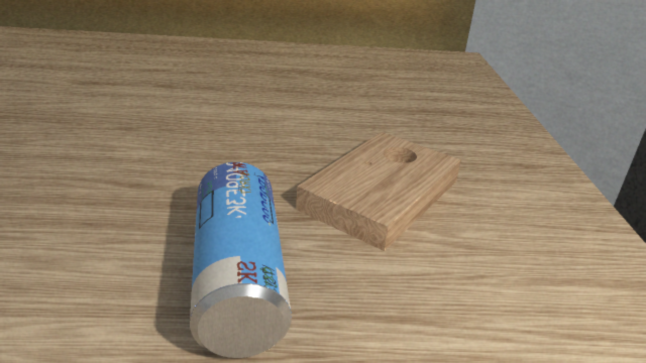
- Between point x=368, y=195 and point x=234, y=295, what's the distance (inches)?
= 6.6
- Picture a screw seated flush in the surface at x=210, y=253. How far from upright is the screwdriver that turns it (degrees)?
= 36
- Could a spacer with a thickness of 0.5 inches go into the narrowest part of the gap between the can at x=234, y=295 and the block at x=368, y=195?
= Yep.
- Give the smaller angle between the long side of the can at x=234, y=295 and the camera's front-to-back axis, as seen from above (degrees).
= 12
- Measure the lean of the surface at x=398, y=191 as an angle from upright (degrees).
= 90
